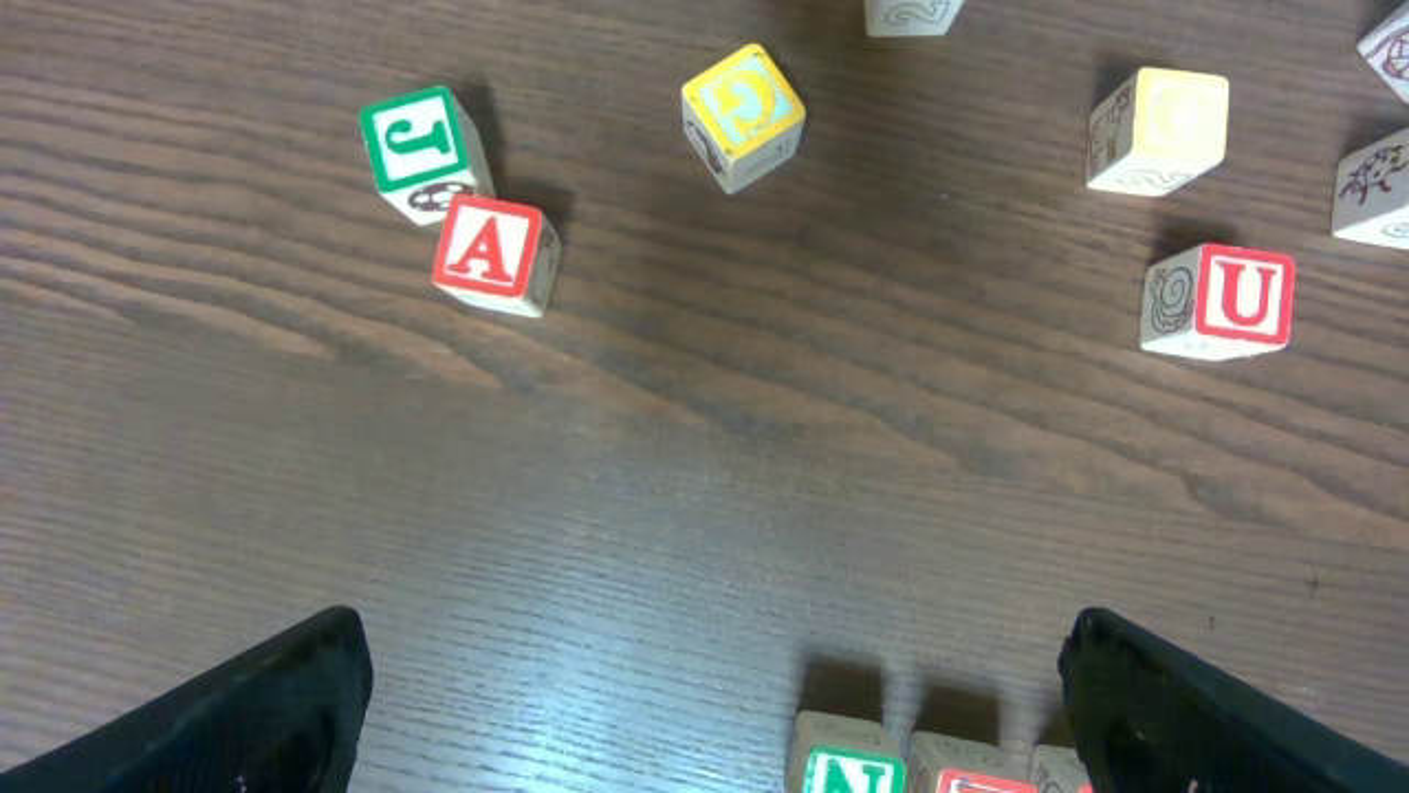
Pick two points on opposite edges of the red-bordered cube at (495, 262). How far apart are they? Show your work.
True span ≈ 3.3 cm
Edge pixels: (487, 306), (508, 202)
Span in pixels = sqrt((508 - 487)^2 + (306 - 202)^2) = 106 px
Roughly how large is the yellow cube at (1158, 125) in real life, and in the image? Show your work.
True span ≈ 4.1 cm
Edge pixels: (1153, 194), (1163, 69)
Span in pixels = sqrt((1163 - 1153)^2 + (194 - 69)^2) = 125 px
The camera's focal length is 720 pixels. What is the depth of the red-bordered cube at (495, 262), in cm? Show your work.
Distance = focal length * true span / span in pixels = 720 * 3.3 / 106 = 22.4 cm
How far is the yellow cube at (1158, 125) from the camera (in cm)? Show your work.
Distance = focal length * true span / span in pixels = 720 * 4.1 / 125 = 23.6 cm
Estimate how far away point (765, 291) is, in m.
0.25
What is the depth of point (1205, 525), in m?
0.25
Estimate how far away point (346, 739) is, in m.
0.09
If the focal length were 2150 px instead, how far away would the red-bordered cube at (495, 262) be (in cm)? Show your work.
Distance = focal length * true span / span in pixels = 2150 * 3.3 / 106 = 66.9 cm
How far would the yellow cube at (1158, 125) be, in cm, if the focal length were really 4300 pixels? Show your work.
Distance = focal length * true span / span in pixels = 4300 * 4.1 / 125 = 141.0 cm
